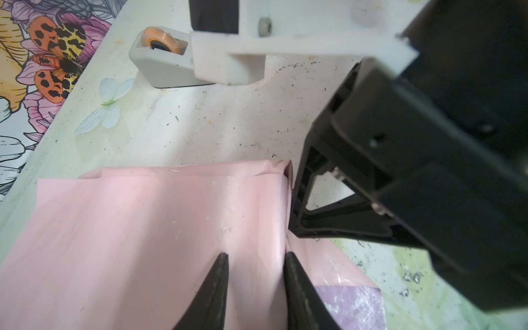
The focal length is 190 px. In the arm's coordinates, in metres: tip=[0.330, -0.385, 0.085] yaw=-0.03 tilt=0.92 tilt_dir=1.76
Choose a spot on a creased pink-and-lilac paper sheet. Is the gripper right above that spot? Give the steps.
Creased pink-and-lilac paper sheet: pixel (125, 235)
Where the gripper would land: (256, 266)
Offset right in the image ~ -0.082 m
Offset up in the image ~ 0.016 m
Image right, in the arm's axes = (cos(yaw), sin(yaw)) = (cos(-0.03), sin(-0.03)) = (1.000, -0.030)
Image up, in the arm's axes = (-sin(yaw), cos(yaw)) = (0.030, 1.000)
Move = offset right * image right + offset up * image up = -0.082 * (1.000, -0.030) + 0.016 * (0.030, 1.000) = (-0.082, 0.018) m
Target = tip + move = (0.330, -0.385) + (-0.082, 0.018) = (0.248, -0.367) m
Distance to move = sqrt((-0.082)**2 + 0.018**2) = 0.084 m
Lined up (within 0.02 m)? 0.084 >= 0.02, so no
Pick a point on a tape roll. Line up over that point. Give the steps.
Tape roll: pixel (156, 38)
Where the gripper would land: (256, 266)
Offset right in the image ~ -0.129 m
Offset up in the image ~ 0.230 m
Image right, in the arm's axes = (cos(yaw), sin(yaw)) = (cos(-0.03), sin(-0.03)) = (1.000, -0.030)
Image up, in the arm's axes = (-sin(yaw), cos(yaw)) = (0.030, 1.000)
Move = offset right * image right + offset up * image up = -0.129 * (1.000, -0.030) + 0.230 * (0.030, 1.000) = (-0.122, 0.234) m
Target = tip + move = (0.330, -0.385) + (-0.122, 0.234) = (0.208, -0.151) m
Distance to move = sqrt((-0.122)**2 + 0.234**2) = 0.264 m
Lined up before moving (within 0.02 m)? 0.264 >= 0.02, so no
